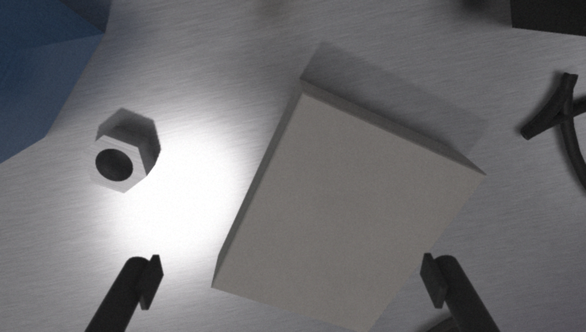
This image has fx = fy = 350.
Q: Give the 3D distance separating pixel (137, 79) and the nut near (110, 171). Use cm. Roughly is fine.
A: about 6 cm
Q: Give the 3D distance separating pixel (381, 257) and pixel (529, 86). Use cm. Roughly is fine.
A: about 13 cm
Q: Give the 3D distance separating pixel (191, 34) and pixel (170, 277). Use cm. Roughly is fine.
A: about 17 cm
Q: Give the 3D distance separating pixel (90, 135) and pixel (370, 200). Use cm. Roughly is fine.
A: about 17 cm
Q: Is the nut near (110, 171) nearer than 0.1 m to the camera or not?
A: no
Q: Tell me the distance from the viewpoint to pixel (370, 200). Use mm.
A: about 199 mm
